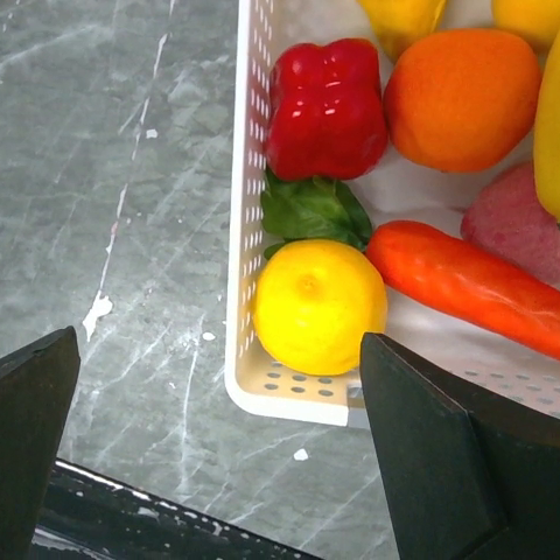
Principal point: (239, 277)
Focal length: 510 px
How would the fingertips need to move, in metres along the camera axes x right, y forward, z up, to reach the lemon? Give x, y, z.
(0.046, 0.108, 0.004)
